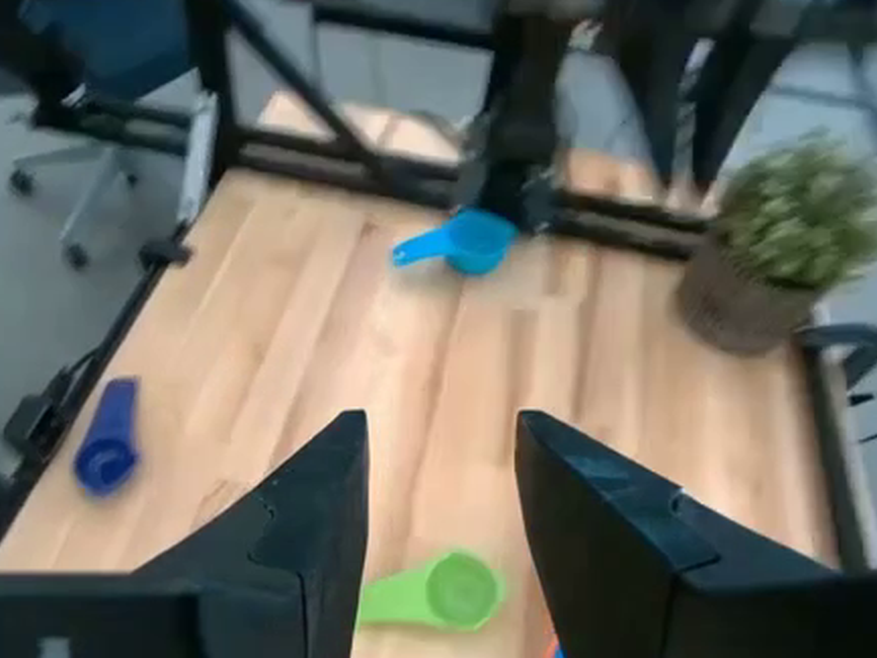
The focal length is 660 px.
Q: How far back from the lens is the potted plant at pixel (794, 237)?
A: Somewhere near 59.7 cm.
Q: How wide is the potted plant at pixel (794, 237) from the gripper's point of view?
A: Just about 13.9 cm.
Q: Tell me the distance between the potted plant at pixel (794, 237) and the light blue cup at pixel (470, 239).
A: Best guess: 32.7 cm.
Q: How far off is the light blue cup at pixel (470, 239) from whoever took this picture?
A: It's about 77.2 cm away.
